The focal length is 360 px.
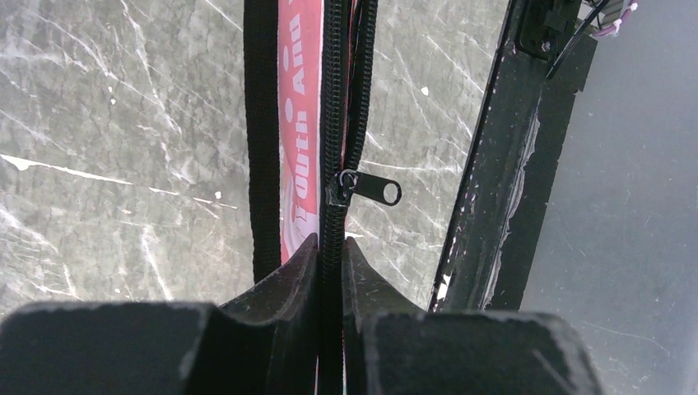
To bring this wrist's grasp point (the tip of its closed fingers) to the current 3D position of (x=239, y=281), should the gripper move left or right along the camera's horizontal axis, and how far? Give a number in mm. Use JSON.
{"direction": "left", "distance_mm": 103}

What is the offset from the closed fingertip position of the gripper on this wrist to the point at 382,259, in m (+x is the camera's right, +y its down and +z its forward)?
(0.044, 0.049, 0.248)

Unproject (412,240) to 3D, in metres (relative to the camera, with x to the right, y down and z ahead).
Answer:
(0.073, 0.047, 0.405)

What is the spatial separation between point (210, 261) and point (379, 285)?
29.7cm

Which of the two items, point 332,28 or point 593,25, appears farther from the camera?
point 593,25

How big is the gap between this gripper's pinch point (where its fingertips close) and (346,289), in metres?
0.06

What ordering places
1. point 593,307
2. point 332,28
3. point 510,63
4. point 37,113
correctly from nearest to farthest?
point 332,28
point 37,113
point 510,63
point 593,307

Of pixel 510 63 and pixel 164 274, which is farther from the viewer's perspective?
pixel 510 63

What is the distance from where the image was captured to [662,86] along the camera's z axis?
0.47m

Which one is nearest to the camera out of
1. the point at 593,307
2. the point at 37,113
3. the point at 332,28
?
the point at 332,28

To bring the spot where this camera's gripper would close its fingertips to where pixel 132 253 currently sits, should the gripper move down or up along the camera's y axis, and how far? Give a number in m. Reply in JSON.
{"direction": "down", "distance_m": 0.033}

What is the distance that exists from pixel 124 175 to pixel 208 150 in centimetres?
7.7

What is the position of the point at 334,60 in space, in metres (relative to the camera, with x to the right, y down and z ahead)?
(-0.004, -0.045, 0.114)

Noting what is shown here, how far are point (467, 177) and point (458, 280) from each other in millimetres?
123

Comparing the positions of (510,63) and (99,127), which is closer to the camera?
(99,127)

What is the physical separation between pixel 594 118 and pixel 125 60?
20.94 inches

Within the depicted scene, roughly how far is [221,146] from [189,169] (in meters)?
0.04

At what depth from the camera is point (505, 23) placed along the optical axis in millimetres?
408

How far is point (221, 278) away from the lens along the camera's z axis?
0.35 meters

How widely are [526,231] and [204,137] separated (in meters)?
0.38

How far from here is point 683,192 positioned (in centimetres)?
50.1

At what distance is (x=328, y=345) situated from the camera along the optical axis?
0.385 feet

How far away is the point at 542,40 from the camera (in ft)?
1.35

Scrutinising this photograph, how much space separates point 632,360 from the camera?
512mm

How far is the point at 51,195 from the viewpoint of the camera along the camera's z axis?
30.9cm

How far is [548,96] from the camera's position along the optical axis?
0.43m

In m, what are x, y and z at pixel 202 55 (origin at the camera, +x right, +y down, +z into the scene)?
(-0.136, -0.134, 0.329)
